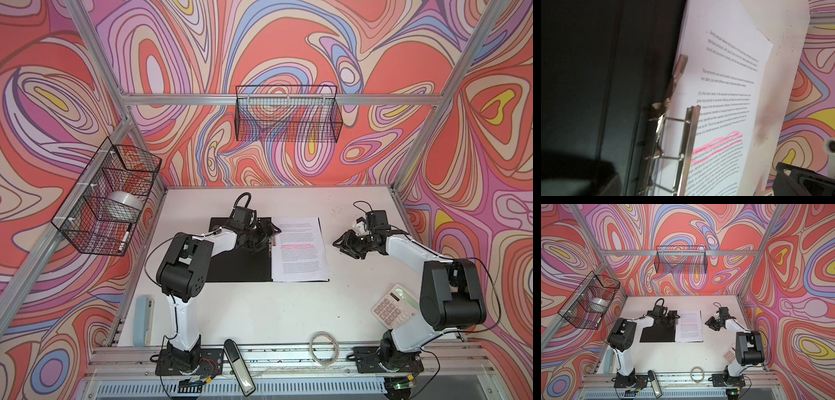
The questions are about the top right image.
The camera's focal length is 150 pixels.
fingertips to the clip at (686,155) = 0.019 meters
